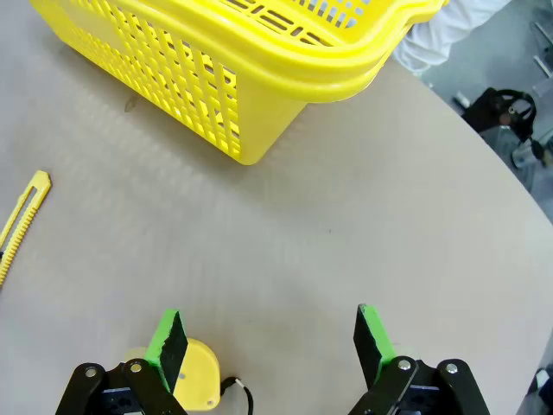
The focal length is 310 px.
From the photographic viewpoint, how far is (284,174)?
264mm

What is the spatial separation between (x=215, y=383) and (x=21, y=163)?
1.022 ft

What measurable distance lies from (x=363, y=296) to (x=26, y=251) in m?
0.331

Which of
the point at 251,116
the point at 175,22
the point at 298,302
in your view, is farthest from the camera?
the point at 298,302

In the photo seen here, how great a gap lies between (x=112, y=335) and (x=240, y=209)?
0.160 metres

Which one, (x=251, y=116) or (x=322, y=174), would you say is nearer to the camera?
(x=251, y=116)

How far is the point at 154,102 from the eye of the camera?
255mm

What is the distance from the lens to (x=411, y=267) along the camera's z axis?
0.813 ft

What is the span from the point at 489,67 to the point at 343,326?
184.9 centimetres

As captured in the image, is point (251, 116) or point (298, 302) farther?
point (298, 302)

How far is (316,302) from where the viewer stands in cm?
24.5

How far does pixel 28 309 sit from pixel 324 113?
353 mm

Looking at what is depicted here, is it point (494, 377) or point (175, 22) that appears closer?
point (175, 22)

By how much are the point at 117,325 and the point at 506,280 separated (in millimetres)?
366

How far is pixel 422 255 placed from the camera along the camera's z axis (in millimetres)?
249

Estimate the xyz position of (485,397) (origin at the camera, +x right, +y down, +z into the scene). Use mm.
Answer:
(213, 178, 222)

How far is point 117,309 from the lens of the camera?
0.246 metres

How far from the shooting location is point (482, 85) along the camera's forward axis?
1.296m

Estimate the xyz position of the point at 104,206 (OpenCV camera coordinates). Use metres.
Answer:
(-0.152, -0.011, 0.263)

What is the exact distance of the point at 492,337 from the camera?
23.4 cm

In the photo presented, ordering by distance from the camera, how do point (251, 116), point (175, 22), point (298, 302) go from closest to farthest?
1. point (175, 22)
2. point (251, 116)
3. point (298, 302)

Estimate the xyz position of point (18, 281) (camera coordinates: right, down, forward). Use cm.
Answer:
(-26.5, 6.7, 25.1)

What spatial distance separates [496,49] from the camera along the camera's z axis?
135.1cm
